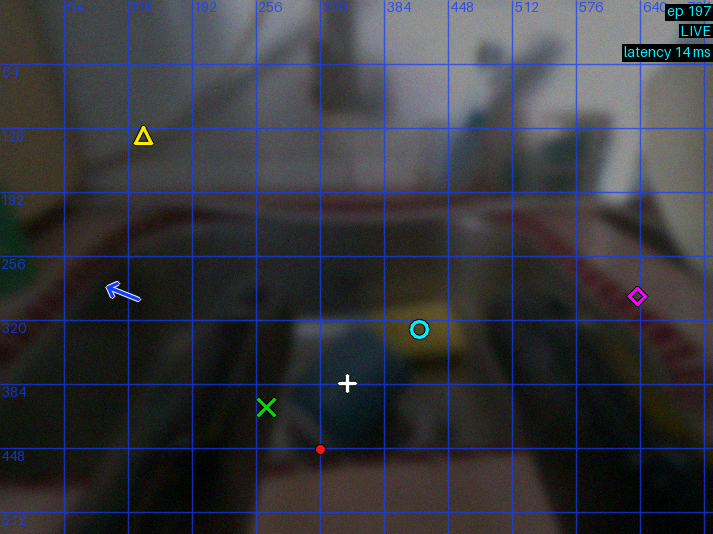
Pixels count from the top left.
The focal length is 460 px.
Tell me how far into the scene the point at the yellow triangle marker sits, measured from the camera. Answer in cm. 50.2
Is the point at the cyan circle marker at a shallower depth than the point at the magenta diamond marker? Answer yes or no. no
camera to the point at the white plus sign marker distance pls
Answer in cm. 38.4
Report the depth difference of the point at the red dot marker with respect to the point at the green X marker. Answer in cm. 30.6
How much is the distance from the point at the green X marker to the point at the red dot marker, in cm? 33.4
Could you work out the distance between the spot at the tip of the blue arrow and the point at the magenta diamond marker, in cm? 41.2
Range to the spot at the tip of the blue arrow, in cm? 37.8
